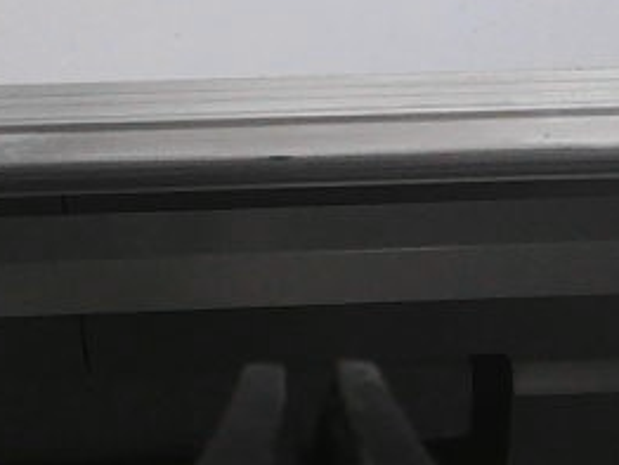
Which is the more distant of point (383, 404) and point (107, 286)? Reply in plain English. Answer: I think point (107, 286).
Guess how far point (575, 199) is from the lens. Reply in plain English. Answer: Point (575, 199) sits about 25.1 cm away.
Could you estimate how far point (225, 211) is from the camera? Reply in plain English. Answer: 25.1 cm from the camera.
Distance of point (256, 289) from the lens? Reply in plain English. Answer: I'd say 27.1 cm.
